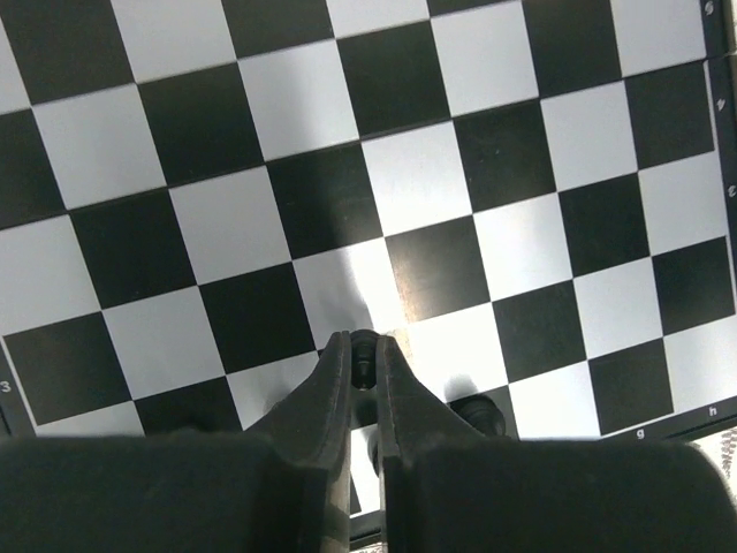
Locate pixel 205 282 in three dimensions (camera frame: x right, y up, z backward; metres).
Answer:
(-0.053, -0.002, -0.162)

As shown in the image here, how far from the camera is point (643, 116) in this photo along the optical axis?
0.568ft

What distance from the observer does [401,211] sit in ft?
0.55

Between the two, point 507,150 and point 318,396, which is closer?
point 318,396

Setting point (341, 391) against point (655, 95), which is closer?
point (341, 391)

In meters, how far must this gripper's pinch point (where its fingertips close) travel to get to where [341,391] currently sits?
0.05

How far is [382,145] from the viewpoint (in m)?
0.16

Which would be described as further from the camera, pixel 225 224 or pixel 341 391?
pixel 225 224

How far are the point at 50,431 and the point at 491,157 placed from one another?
0.568 feet

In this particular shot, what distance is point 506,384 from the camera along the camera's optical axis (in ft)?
0.59

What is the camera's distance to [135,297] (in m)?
0.16

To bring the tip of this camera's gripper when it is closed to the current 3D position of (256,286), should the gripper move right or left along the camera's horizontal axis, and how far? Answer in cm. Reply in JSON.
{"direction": "left", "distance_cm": 3.7}

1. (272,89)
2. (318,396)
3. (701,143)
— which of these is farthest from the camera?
(701,143)

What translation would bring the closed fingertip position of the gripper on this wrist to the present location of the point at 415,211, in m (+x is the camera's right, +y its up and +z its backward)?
(0.016, 0.042, -0.018)

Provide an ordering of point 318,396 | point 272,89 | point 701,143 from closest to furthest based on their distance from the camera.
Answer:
1. point 318,396
2. point 272,89
3. point 701,143

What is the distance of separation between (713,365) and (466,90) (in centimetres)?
14.3

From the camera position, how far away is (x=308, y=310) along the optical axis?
167mm

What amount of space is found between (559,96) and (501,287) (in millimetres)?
68

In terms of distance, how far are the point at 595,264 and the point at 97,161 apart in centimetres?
17.1

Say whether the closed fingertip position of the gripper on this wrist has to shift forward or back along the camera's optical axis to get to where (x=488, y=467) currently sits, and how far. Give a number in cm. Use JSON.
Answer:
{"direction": "back", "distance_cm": 11.7}

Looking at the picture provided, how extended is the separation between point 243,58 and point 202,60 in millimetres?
13

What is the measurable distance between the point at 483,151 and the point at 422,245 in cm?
3.8

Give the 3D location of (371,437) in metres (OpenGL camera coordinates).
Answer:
(0.001, -0.057, -0.176)

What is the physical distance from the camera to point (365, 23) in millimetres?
158

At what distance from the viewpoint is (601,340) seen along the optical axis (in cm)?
18.2

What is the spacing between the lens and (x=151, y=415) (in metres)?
0.17

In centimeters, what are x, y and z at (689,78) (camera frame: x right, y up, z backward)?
(11.4, 7.0, -17.4)
